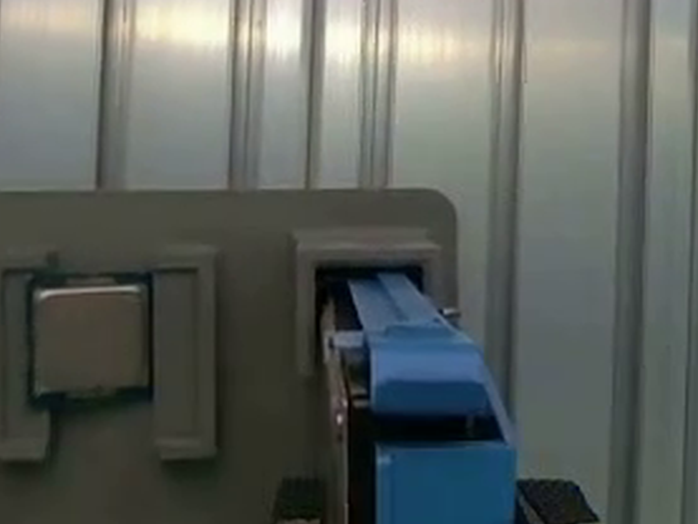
gripper aperture needed for the processor chip?
3.2 centimetres
What is the depth value of the processor chip?
28.3 centimetres
